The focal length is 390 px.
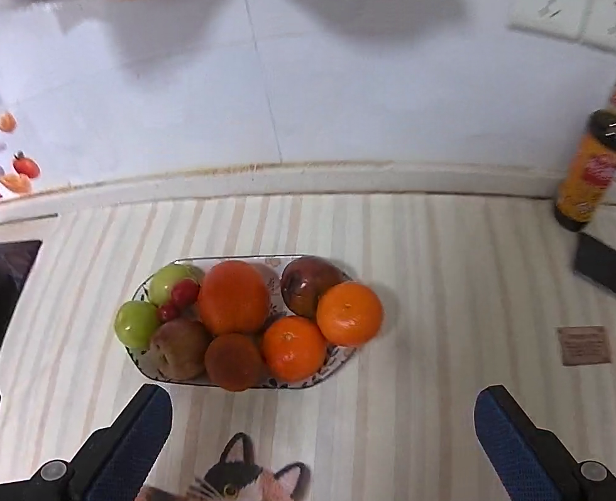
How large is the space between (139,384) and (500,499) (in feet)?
1.354

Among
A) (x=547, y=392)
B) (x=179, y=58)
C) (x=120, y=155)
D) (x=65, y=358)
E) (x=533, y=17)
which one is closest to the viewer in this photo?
(x=533, y=17)

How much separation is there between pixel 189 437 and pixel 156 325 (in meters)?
0.126

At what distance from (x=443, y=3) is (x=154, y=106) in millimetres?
356

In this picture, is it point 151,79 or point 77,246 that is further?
point 77,246

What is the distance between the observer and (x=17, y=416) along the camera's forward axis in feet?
1.279

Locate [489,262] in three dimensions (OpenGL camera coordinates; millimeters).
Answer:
(223, -13, -446)

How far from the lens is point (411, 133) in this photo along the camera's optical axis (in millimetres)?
459

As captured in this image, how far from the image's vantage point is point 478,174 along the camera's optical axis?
0.483 meters

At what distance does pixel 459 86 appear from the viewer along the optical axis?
15.45 inches

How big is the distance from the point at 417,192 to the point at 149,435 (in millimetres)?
491

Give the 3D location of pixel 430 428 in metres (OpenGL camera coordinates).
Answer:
(0.121, -0.175, -0.344)

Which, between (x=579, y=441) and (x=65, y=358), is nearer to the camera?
(x=579, y=441)

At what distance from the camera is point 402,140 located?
0.471m

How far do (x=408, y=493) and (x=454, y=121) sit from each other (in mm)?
415

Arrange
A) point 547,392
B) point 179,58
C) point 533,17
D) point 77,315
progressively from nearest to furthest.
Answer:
point 533,17 → point 547,392 → point 179,58 → point 77,315

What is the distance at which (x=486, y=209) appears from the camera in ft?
1.618

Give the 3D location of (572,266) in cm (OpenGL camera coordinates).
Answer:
(34.4, -1.5, -42.3)

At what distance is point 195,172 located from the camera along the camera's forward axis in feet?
1.765

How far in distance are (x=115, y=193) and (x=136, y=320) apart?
0.275m

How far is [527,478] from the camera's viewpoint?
7.2 cm

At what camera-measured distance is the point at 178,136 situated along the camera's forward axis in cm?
48.9

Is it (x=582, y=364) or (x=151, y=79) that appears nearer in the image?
(x=582, y=364)
